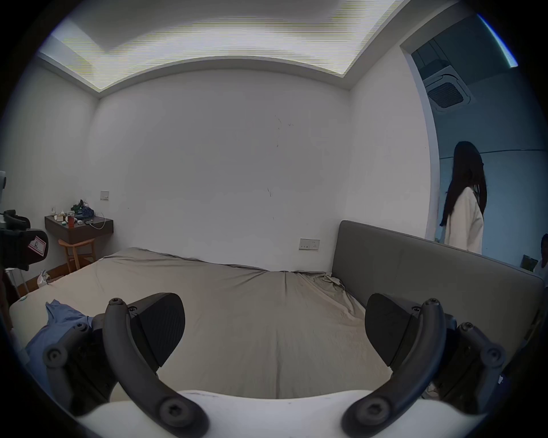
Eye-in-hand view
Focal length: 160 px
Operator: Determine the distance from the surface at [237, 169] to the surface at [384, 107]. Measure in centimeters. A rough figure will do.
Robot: The distance separating the surface at [237, 169] and the surface at [384, 107] is roughly 123 cm.
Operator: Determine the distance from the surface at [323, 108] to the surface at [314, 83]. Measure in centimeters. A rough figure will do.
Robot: The distance separating the surface at [323, 108] and the surface at [314, 83] is roughly 31 cm.
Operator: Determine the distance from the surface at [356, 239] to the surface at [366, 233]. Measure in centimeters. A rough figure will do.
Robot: The distance separating the surface at [356, 239] and the surface at [366, 233] is roughly 12 cm.
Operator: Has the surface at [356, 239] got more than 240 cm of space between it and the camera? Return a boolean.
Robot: False
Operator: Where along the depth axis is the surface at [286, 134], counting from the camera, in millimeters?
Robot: Relative to the camera, the surface at [286, 134] sits at a depth of 1240 mm.
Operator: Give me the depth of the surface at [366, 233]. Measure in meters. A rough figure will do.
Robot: The z-distance from the camera to the surface at [366, 233] is 0.95 m.
